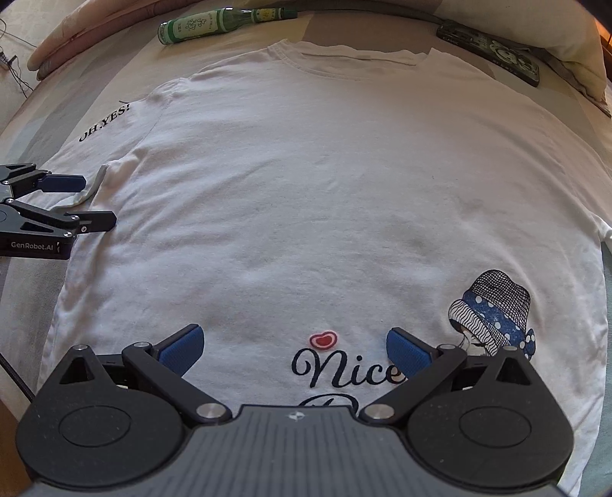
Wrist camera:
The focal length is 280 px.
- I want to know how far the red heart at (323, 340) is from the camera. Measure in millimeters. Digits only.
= 154
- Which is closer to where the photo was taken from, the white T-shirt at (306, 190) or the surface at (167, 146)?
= white T-shirt at (306, 190)
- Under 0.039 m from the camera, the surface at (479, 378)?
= no
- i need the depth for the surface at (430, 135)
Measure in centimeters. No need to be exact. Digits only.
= 19
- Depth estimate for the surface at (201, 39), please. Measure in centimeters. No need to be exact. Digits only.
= 34
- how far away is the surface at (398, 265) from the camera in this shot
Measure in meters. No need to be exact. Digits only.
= 0.16
